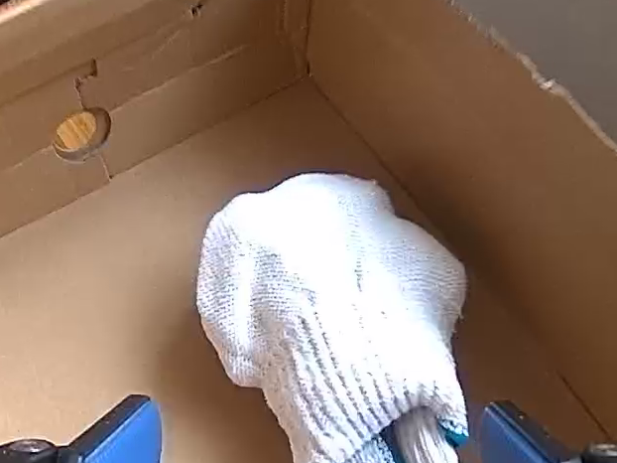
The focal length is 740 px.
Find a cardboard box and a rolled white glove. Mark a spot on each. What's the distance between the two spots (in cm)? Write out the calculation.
Cardboard box: at (547, 145), depth ~ 23.9 cm
Rolled white glove: at (333, 321), depth ~ 24.1 cm
Offset in the image plane ~ 9.2 cm
Depth offset = 24.1 - 23.9 = 0.2 cm
Distance = sqrt(offset in the image plane**2 + depth offset**2) = sqrt(9.2**2 + 0.2**2) = 9.2 cm
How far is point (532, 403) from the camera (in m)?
0.286
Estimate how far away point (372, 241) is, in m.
0.265
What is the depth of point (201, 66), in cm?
31.9
